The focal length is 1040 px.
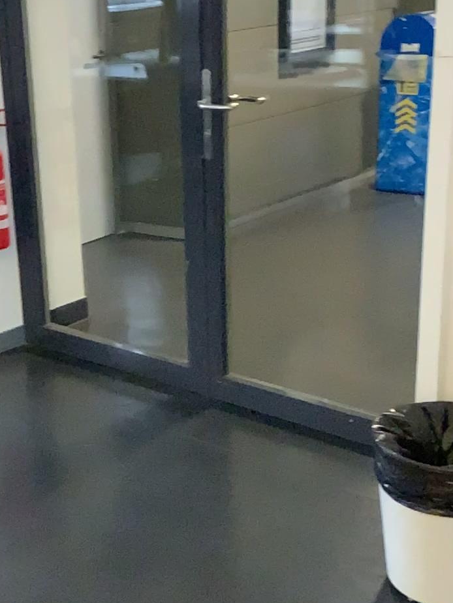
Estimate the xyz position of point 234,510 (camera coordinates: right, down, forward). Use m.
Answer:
(0.02, 0.58, 2.92)

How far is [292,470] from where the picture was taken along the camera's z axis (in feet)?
10.3

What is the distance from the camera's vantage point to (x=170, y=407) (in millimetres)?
3584

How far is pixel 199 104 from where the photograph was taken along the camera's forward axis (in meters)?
3.38

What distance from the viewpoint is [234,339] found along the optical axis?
4.11m

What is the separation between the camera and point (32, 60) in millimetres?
3944

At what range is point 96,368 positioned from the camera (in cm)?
387

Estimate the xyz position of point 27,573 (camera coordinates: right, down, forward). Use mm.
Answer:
(-503, 694, 2613)

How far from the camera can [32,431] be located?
11.2 ft

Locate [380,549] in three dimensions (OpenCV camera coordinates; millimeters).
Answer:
(384, 623, 2660)

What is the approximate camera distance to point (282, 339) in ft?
13.5

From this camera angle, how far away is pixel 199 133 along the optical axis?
3.40 meters
